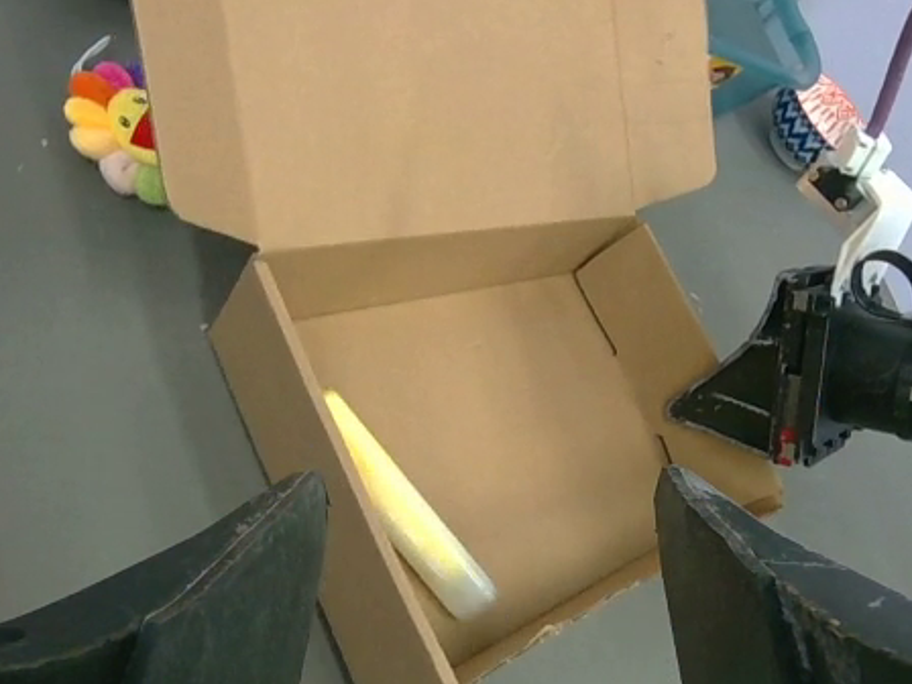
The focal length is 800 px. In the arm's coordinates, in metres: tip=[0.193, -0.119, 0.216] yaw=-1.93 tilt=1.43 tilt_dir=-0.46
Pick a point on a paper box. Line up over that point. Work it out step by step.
Paper box: at (424, 96)
Going straight down, the gripper lands at: (189, 666)
Error right in the picture ≈ 0.028 m
Error up in the picture ≈ 0.220 m
Picture right, in the arm's axes = (cos(yaw), sin(yaw)) = (cos(-1.93), sin(-1.93)) = (-0.352, -0.936)
Picture up, in the arm's axes = (-sin(yaw), cos(yaw)) = (0.936, -0.352)
Move = error right × picture right + error up × picture up = 0.028 × (-0.352, -0.936) + 0.220 × (0.936, -0.352) = (0.196, -0.104) m
Target = tip + move = (0.193, -0.119) + (0.196, -0.104) = (0.389, -0.223) m
Distance to move = √(0.196² + (-0.104)²) = 0.222 m
Lined up already (within 0.02 m)? 0.222 ≥ 0.02, so no
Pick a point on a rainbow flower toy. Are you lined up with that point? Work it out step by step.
Rainbow flower toy: at (108, 108)
Going straight down, the gripper lands at: (189, 666)
Error right in the picture ≈ -0.086 m
Error up in the picture ≈ 0.225 m
Picture right, in the arm's axes = (cos(yaw), sin(yaw)) = (cos(-1.93), sin(-1.93)) = (-0.352, -0.936)
Picture up, in the arm's axes = (-sin(yaw), cos(yaw)) = (0.936, -0.352)
Move = error right × picture right + error up × picture up = -0.086 × (-0.352, -0.936) + 0.225 × (0.936, -0.352) = (0.241, 0.001) m
Target = tip + move = (0.193, -0.119) + (0.241, 0.001) = (0.434, -0.118) m
Distance to move = √(0.241² + 0.001²) = 0.241 m
Lined up (within 0.02 m)? 0.241 ≥ 0.02, so no
